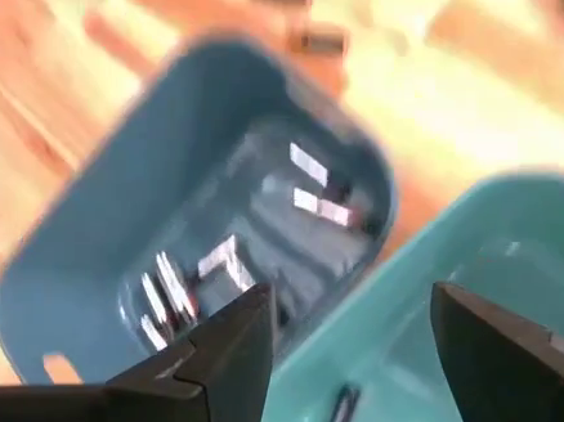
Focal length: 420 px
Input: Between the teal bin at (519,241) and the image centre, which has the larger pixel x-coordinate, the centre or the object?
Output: The object
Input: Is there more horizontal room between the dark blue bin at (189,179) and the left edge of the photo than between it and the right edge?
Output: No
